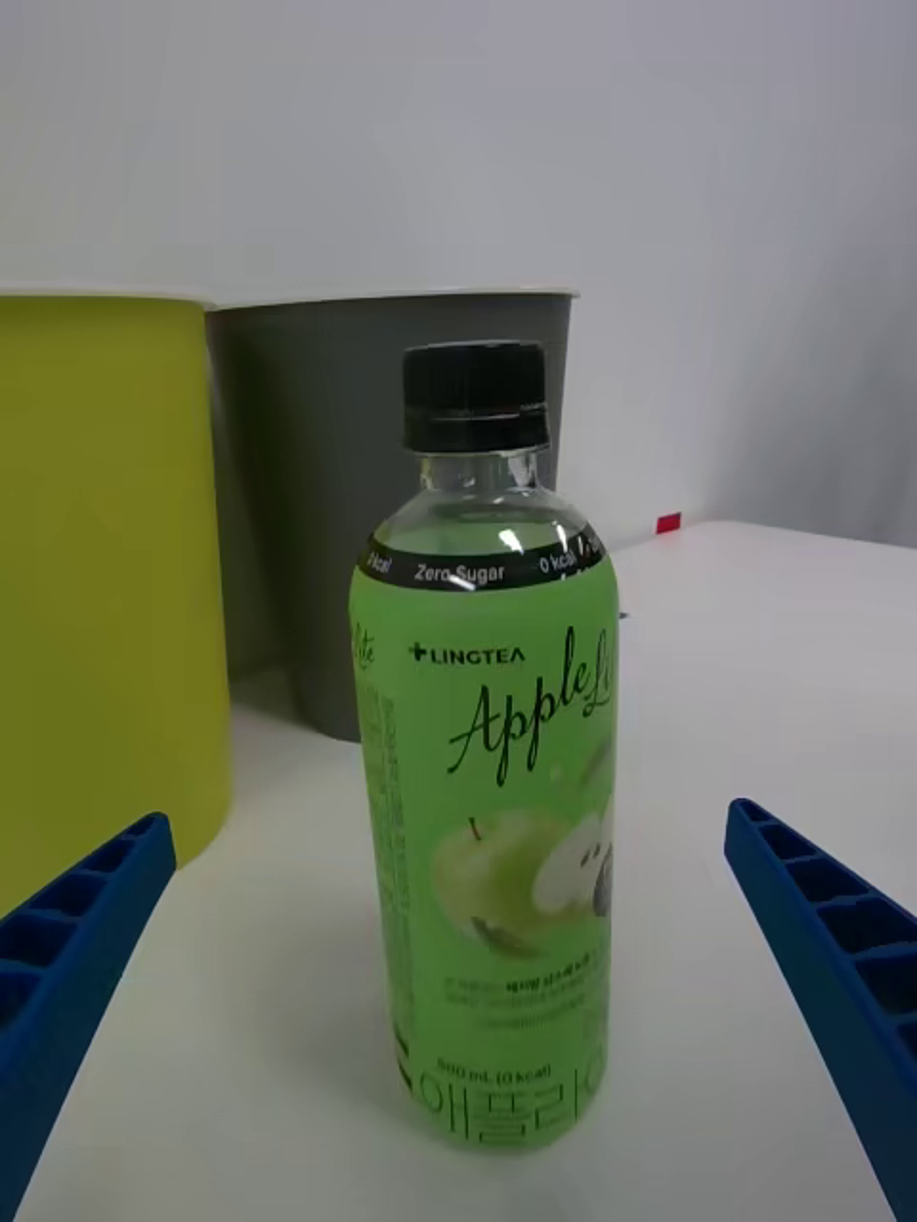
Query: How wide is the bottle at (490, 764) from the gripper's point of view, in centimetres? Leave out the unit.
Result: 5.9
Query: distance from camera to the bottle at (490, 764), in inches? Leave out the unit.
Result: 6.2
